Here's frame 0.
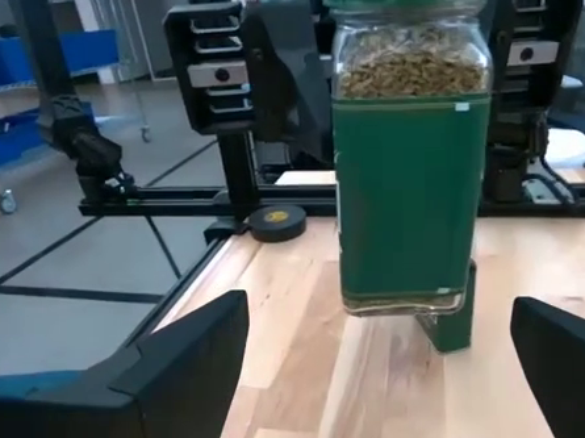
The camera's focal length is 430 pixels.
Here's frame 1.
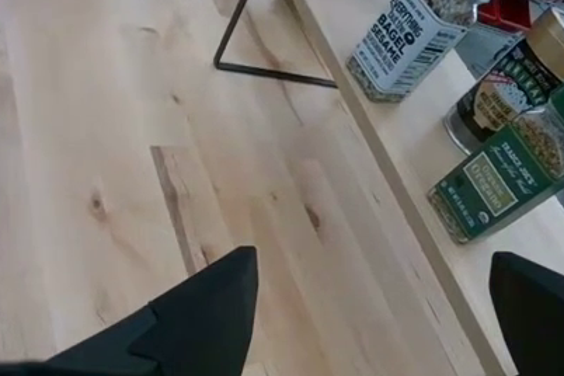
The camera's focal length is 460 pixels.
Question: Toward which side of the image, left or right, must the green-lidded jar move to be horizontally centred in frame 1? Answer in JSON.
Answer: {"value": "left"}

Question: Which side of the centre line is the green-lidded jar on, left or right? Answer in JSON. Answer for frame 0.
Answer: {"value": "right"}

